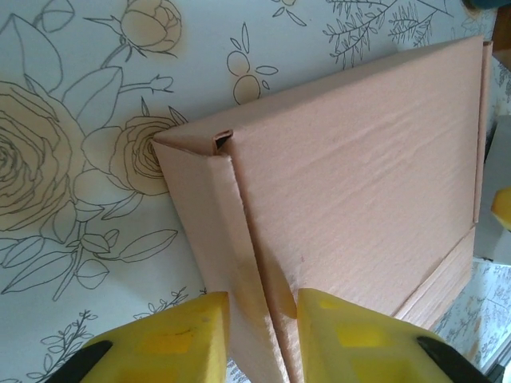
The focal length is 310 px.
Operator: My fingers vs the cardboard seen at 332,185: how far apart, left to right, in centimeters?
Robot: Right: 2.0 cm
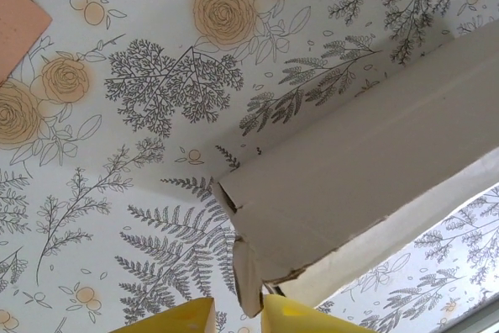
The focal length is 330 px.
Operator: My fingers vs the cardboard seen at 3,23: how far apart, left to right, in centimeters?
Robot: Left: 13.0 cm
